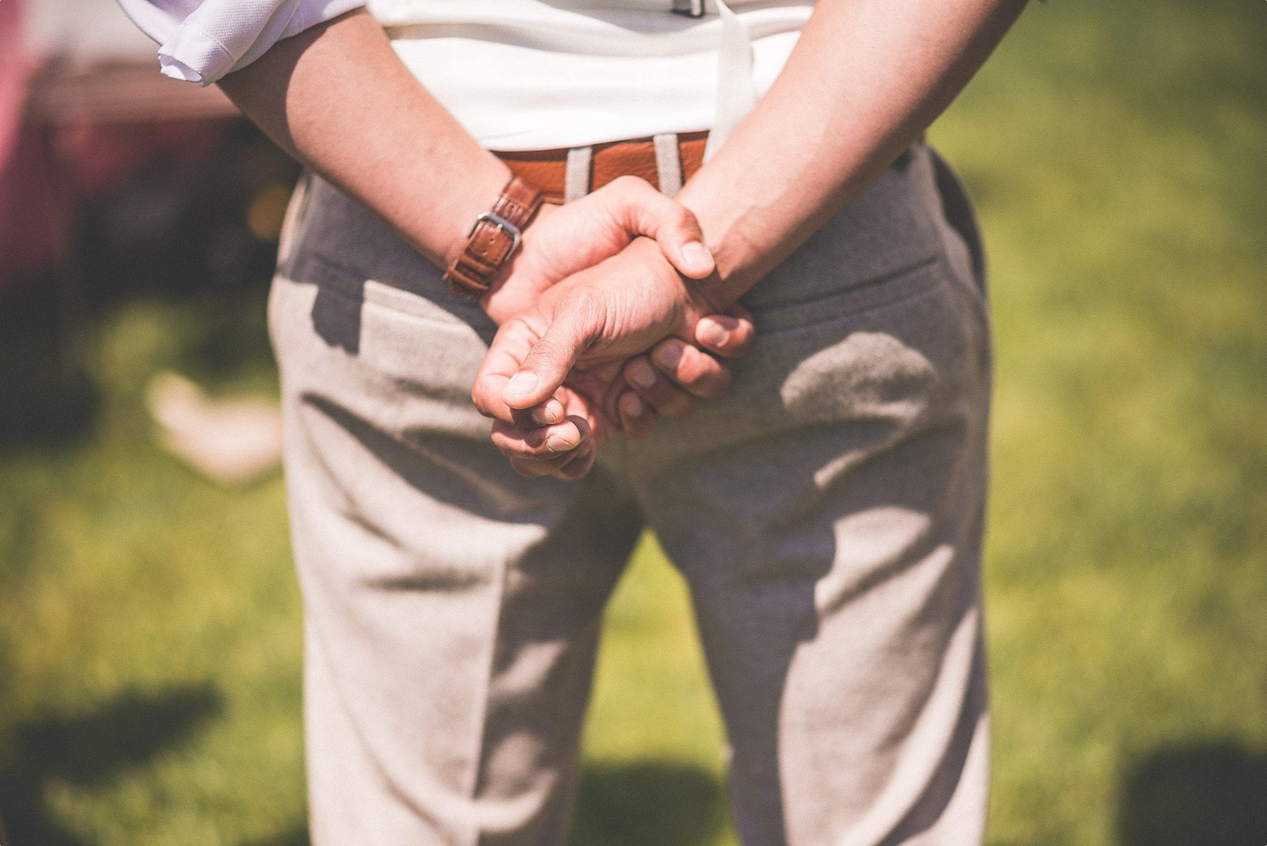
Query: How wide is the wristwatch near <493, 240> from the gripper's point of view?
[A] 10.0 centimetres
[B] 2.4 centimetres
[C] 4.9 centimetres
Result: [B] 2.4 centimetres
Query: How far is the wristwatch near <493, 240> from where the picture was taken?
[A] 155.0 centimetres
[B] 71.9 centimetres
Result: [B] 71.9 centimetres
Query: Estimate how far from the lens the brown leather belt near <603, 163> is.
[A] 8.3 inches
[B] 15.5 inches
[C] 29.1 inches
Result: [C] 29.1 inches
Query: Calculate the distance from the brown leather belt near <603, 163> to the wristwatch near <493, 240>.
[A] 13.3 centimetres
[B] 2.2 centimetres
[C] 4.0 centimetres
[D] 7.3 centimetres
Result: [D] 7.3 centimetres
